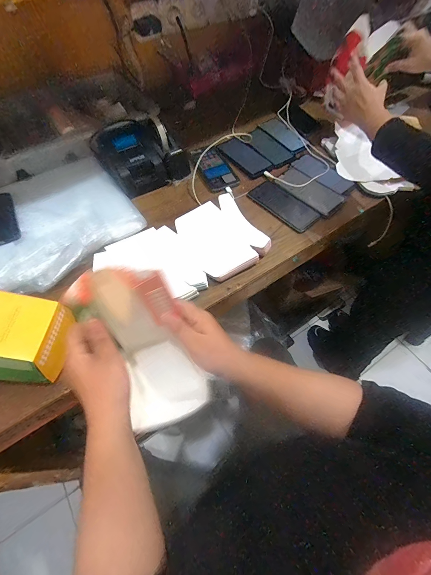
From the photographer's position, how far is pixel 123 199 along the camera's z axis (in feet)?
2.063

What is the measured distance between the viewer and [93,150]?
0.661m

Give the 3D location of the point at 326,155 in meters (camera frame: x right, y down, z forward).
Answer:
(0.293, -0.348, 0.717)

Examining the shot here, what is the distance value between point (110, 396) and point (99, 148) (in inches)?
23.85

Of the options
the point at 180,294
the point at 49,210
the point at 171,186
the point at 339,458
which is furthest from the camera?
the point at 171,186

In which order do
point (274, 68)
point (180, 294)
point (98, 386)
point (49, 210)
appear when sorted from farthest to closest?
point (274, 68) → point (49, 210) → point (180, 294) → point (98, 386)

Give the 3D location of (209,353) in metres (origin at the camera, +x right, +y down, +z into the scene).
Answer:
(-0.007, 0.082, 0.339)

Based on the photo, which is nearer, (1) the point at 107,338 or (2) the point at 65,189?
(1) the point at 107,338

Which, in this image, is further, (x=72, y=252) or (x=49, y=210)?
(x=49, y=210)

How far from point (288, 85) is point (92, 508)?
100.6cm

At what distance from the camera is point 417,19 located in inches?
33.65

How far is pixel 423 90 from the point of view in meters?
0.730

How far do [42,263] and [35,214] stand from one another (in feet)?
0.455

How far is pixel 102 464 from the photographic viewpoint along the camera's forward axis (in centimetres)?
28.8

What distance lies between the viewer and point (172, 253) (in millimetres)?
551

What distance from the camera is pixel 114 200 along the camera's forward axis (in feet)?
2.041

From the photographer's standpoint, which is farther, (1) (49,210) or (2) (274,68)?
(2) (274,68)

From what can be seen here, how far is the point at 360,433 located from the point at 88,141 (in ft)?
2.571

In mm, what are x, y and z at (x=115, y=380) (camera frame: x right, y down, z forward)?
(-115, 106, 312)

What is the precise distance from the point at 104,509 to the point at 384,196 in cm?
76.9

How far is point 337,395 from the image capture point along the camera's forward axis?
0.364 metres

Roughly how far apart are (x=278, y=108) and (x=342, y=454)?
880 millimetres

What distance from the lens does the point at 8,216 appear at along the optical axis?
0.569 meters
